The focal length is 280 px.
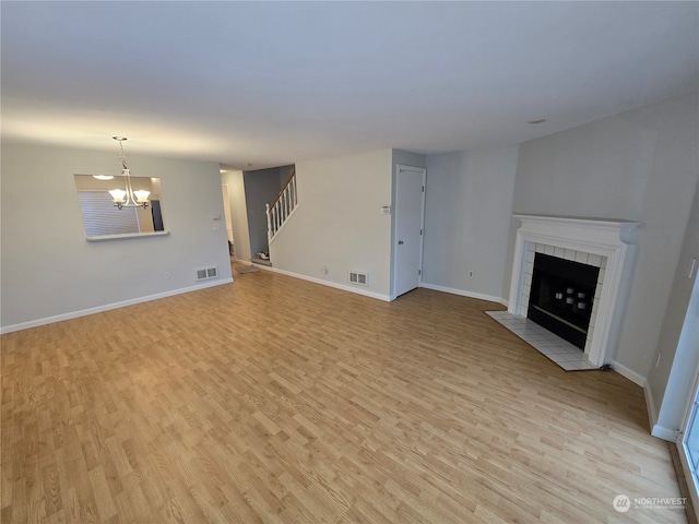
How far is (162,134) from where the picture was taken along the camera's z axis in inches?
122

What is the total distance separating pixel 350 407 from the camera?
2.27 metres

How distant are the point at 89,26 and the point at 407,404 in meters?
2.95

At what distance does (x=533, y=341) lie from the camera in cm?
327

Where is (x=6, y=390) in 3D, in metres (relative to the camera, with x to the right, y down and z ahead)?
(-3.15, 1.18, 2.54)

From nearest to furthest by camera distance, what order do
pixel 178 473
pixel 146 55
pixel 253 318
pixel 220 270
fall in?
pixel 146 55 → pixel 178 473 → pixel 253 318 → pixel 220 270

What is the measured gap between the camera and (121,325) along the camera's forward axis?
12.6 feet

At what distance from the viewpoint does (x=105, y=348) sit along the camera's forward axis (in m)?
3.26

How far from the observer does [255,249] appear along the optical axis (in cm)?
745

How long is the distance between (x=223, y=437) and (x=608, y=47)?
10.9 ft

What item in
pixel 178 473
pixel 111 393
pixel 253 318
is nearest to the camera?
pixel 178 473

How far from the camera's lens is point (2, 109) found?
2203mm

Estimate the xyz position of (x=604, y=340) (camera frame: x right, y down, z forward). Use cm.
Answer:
(254, 78, 275)

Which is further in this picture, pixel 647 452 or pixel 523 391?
pixel 523 391

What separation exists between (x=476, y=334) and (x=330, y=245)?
3002 millimetres

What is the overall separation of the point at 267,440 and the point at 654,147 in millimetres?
3927

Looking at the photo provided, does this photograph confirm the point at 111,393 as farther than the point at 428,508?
Yes

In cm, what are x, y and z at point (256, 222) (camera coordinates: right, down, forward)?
(-247, -105, 731)

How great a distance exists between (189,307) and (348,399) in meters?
3.39

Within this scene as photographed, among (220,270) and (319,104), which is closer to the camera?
(319,104)

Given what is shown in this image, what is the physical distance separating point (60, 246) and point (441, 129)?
534cm

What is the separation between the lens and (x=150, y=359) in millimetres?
3023

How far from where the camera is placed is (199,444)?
6.38 ft
